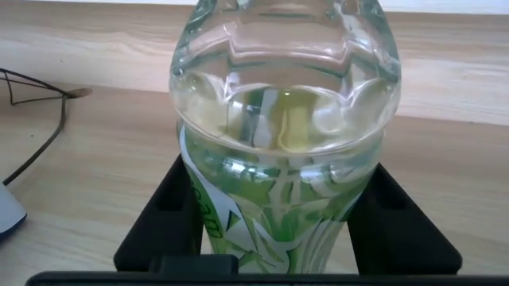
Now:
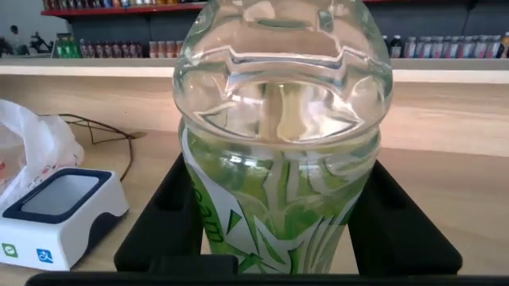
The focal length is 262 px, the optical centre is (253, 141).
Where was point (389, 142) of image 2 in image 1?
[412, 109]
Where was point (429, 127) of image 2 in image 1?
[473, 91]
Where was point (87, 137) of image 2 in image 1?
[5, 95]
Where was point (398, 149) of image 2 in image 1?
[423, 120]
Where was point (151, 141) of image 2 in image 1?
[96, 104]
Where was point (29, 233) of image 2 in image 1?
out of view
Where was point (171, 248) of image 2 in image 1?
on the gripper
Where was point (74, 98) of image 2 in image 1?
out of view
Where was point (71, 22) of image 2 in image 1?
out of view
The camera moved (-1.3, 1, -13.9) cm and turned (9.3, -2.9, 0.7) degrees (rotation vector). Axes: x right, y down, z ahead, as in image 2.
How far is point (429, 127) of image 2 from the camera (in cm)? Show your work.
In image 1: (473, 91)
Lens distortion: small
Corrected for the turn = (473, 91) rotated by (-9.3, 2.9, -0.7) degrees = (492, 130)
Parallax in x = 492 - 429 = 63 px
Pixels from centre = 492 - 253 = 239 px
Depth = (focal length × move right - pixels from centre × move ahead) / parallax = (262 × (-1.3) - 239 × (-13.9)) / 63 = (-340.6 - (-3322.1)) / 63 = 2981.5 / 63 = 47.3 cm
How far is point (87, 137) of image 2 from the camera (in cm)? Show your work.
In image 1: (5, 95)
Lens distortion: small
Corrected for the turn = (5, 95) rotated by (-9.3, 2.9, -0.7) degrees = (32, 142)
Parallax in x = 32 - 87 = -55 px
Pixels from centre = 32 - 253 = -221 px
Depth = (focal length × move right - pixels from centre × move ahead) / parallax = (262 × (-1.3) - (-221) × (-13.9)) / (-55) = (-340.6 - 3071.9) / (-55) = -3412.5 / (-55) = 62.0 cm
